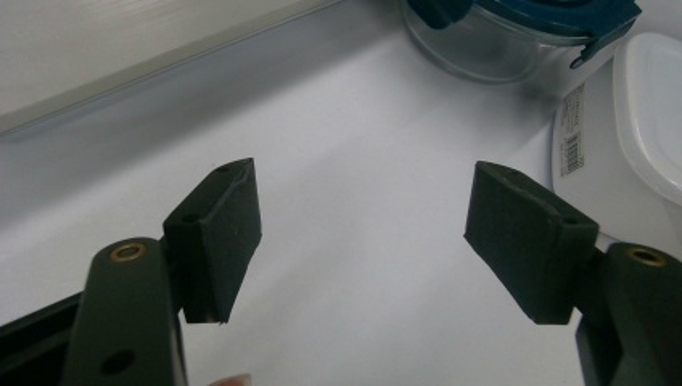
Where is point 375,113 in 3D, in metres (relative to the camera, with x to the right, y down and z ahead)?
(0.022, -0.051, 0.224)

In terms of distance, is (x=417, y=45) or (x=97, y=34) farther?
(x=417, y=45)

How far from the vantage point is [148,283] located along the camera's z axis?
0.206 ft

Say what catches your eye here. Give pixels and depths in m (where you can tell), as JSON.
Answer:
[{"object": "round container", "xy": [515, 31]}, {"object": "white lid", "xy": [652, 121], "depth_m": 0.176}]

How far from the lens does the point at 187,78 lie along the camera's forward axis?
0.205 metres

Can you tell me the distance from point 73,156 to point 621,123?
0.279 m

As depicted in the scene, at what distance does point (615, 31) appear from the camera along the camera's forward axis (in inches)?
8.72

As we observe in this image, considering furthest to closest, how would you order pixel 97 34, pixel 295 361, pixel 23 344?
pixel 97 34
pixel 295 361
pixel 23 344

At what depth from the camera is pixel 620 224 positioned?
19.5cm

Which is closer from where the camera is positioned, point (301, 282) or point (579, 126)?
point (301, 282)

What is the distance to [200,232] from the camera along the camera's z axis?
0.236 feet

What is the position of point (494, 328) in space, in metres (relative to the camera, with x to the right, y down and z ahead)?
(0.081, 0.071, 0.183)

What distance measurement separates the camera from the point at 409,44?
0.257 m

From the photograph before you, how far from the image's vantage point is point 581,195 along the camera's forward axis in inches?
7.98

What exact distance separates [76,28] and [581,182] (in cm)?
29.3

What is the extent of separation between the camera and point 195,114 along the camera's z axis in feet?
0.645

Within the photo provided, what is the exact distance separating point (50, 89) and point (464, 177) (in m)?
0.228

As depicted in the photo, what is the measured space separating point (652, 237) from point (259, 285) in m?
0.209
